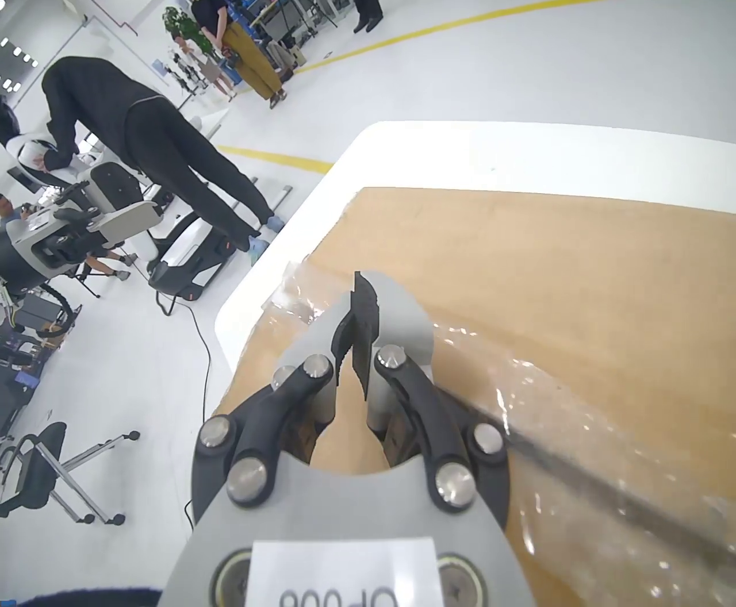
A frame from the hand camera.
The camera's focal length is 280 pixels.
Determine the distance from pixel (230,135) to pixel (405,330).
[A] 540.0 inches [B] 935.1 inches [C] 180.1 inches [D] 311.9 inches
[C]
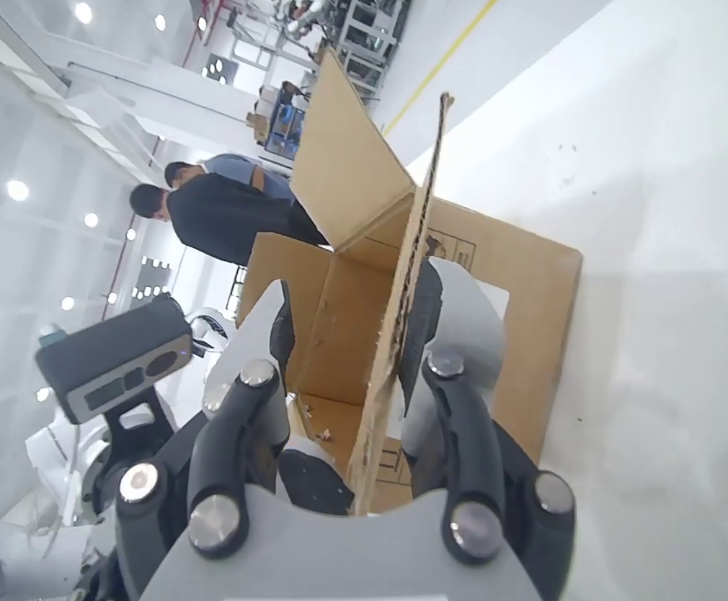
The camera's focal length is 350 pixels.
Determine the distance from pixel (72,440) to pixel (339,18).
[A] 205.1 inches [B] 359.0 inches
[A]
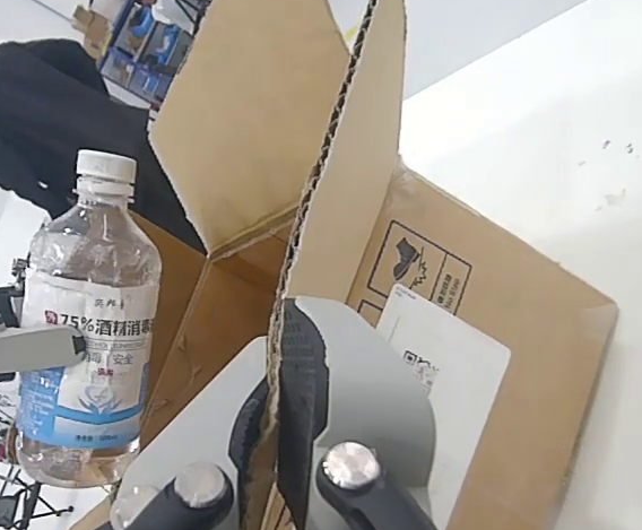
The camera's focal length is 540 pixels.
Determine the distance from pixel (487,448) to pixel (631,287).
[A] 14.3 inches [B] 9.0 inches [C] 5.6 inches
[C]
